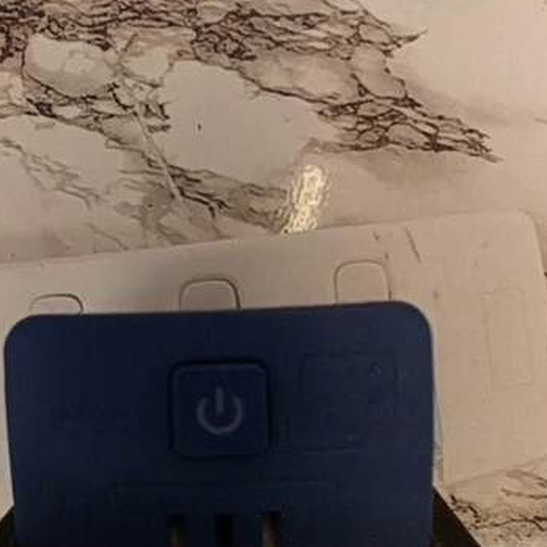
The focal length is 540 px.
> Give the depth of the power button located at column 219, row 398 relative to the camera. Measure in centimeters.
Approximately 6.6 centimeters.
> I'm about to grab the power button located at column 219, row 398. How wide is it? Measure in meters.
Just about 0.012 meters.
